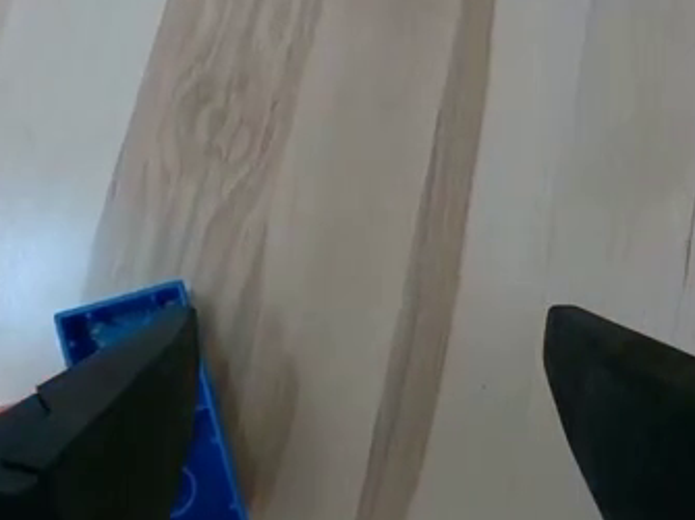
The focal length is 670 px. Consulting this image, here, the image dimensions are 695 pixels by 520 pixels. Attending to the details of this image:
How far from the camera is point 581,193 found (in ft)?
0.72

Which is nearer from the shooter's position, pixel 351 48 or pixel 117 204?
pixel 117 204

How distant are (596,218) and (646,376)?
0.14 metres

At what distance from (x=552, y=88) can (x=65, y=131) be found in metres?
0.15

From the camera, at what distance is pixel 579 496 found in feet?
0.67

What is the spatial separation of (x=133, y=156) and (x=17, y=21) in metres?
0.05

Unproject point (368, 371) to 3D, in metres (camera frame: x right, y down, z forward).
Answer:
(0.006, 0.032, 0.197)

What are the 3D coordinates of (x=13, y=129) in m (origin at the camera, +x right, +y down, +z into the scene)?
(-0.096, -0.038, 0.185)

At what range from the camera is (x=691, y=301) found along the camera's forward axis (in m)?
0.22

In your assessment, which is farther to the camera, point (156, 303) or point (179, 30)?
point (179, 30)

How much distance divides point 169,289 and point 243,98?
6.7cm

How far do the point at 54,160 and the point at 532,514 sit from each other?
0.17 meters

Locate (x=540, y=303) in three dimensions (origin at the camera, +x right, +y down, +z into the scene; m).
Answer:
(0.059, 0.013, 0.210)

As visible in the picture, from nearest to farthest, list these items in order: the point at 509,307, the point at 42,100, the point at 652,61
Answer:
the point at 42,100, the point at 509,307, the point at 652,61

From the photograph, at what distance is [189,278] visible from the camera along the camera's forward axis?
0.19 metres

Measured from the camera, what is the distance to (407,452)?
19.6 centimetres

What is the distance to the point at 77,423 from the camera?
0.07 metres

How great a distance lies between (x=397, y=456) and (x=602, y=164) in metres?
0.11

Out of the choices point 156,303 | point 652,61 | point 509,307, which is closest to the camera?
point 156,303

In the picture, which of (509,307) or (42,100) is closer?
(42,100)

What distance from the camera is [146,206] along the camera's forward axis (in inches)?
7.49

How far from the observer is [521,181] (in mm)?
215

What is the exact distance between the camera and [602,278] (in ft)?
0.71
